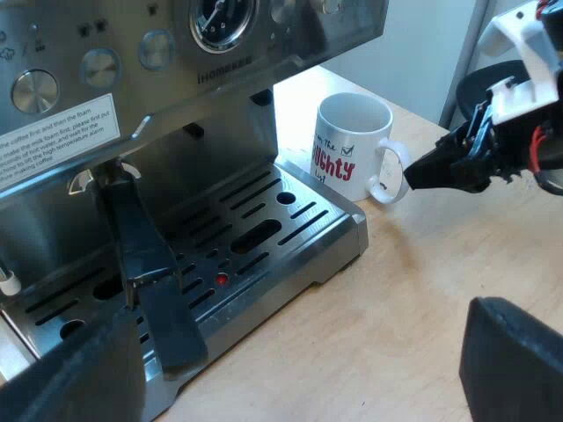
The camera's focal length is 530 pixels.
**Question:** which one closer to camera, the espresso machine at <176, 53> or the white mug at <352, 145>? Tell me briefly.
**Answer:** The espresso machine.

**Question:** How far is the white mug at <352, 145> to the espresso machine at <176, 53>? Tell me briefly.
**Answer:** My estimate is 30.5 centimeters.

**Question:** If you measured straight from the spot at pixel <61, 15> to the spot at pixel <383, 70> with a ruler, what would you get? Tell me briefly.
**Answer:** Around 131.2 centimeters, point to point.

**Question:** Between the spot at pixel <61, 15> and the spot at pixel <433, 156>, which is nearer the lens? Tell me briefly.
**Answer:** That's the spot at pixel <61, 15>.

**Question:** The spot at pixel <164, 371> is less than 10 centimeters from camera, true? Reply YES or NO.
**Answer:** NO

